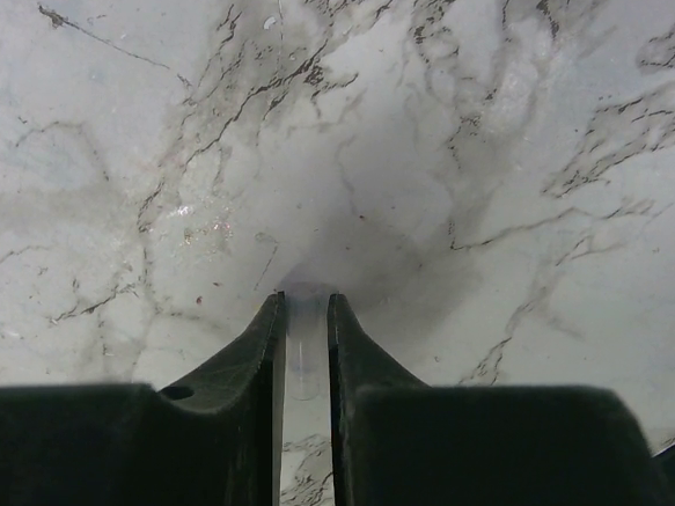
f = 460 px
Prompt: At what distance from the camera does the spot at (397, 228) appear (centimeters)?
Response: About 14.2 cm

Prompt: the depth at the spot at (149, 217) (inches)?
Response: About 5.6 in

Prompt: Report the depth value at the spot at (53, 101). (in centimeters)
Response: About 12.8 cm

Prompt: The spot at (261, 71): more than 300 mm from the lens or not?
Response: No

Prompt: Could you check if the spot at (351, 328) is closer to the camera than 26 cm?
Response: Yes

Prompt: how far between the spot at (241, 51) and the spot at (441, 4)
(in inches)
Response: About 2.2 in

